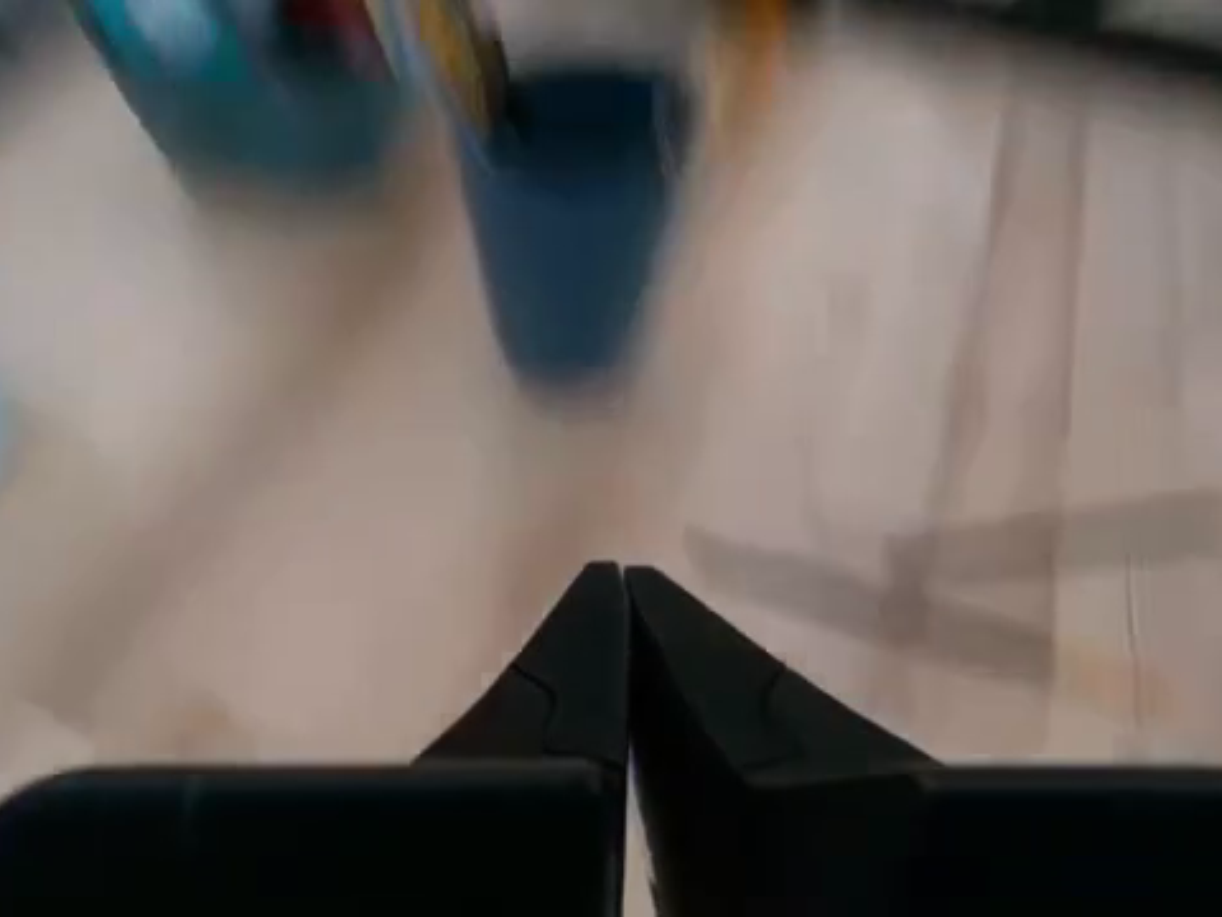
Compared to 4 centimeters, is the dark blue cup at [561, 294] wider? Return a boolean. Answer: true
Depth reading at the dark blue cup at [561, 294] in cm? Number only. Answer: 28.8
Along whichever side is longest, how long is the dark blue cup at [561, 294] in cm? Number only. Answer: 11.4
